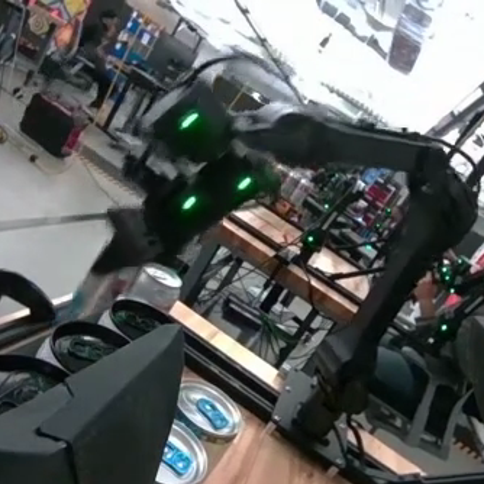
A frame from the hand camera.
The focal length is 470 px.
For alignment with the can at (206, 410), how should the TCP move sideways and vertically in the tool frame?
5.5 centimetres to the left and 14.5 centimetres down.
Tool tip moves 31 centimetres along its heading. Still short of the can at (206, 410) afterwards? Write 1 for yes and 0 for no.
0
